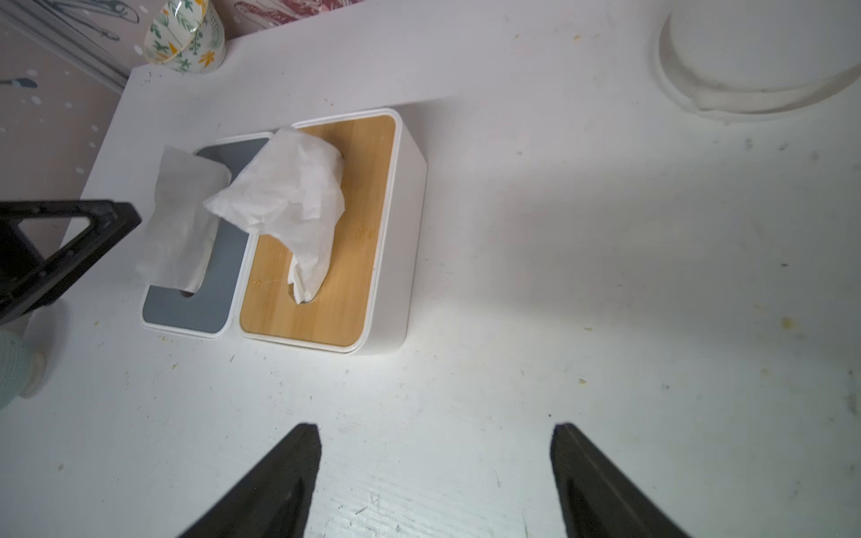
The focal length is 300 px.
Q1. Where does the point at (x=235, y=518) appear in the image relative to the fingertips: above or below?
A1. below

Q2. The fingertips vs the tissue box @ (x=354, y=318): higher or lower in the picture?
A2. lower

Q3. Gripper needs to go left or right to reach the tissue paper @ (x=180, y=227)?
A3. left

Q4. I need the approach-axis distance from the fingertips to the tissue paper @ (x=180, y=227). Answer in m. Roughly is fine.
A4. 0.18

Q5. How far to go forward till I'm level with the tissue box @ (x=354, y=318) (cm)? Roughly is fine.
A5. 10

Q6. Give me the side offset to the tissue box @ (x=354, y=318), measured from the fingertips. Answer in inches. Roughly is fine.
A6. 2 left

